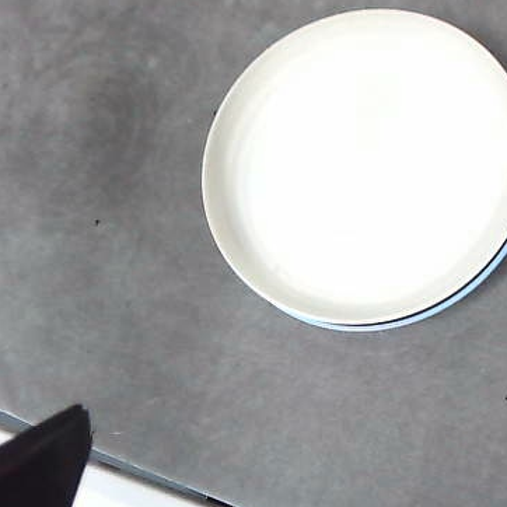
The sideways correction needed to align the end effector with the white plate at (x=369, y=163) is 0.030 metres right.
